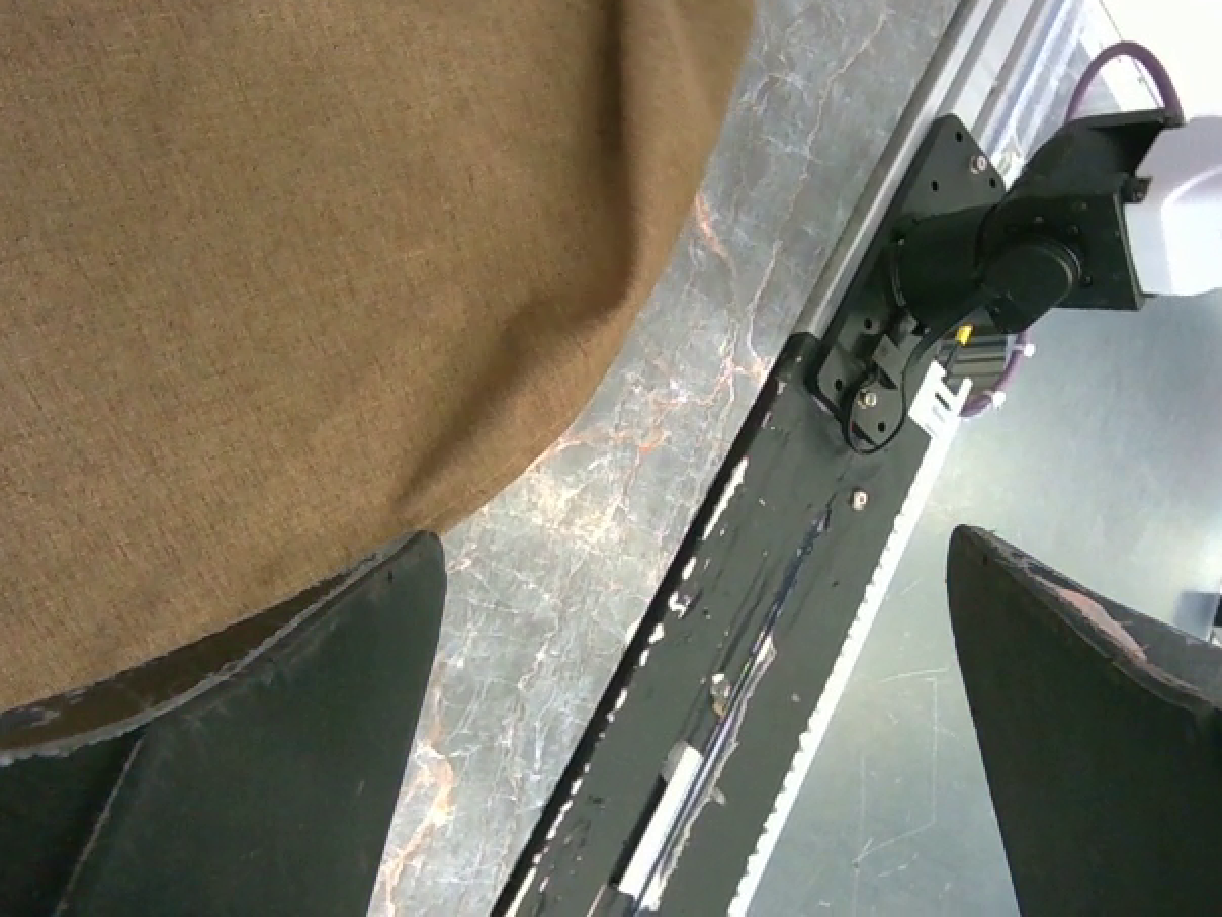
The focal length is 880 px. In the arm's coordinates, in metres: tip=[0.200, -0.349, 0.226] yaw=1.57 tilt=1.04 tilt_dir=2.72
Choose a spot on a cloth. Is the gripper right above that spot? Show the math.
Cloth: at (193, 249)
Going straight down, the gripper lands at: (365, 499)
Error right in the picture ≈ -0.057 m
Error up in the picture ≈ 0.086 m
Picture right, in the arm's axes = (cos(yaw), sin(yaw)) = (cos(1.57), sin(1.57)) = (0.001, 1.000)
Picture up, in the arm's axes = (-sin(yaw), cos(yaw)) = (-1.000, 0.001)
Move = error right · picture right + error up · picture up = -0.057 · (0.001, 1.000) + 0.086 · (-1.000, 0.001) = (-0.086, -0.057) m
New position = tip + move = (0.200, -0.349) + (-0.086, -0.057) = (0.114, -0.406) m
Length of the move = √((-0.086)² + (-0.057)²) = 0.103 m
Lined up (within 0.02 m)? 0.103 ≥ 0.02, so no
